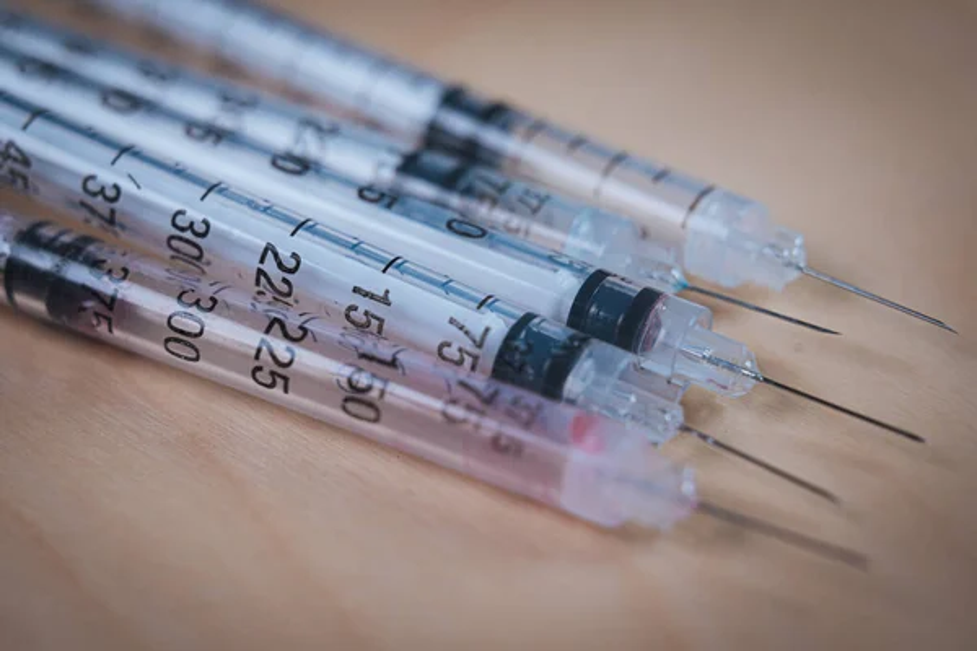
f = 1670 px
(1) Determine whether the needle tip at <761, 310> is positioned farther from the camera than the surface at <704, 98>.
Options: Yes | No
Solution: No
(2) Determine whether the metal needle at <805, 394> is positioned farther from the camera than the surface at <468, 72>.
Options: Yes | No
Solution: No
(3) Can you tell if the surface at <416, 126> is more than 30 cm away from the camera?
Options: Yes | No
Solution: No
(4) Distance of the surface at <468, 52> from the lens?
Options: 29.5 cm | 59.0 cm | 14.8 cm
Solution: 14.8 cm
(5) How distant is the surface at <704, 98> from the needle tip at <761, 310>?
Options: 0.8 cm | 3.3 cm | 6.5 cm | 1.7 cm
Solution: 3.3 cm
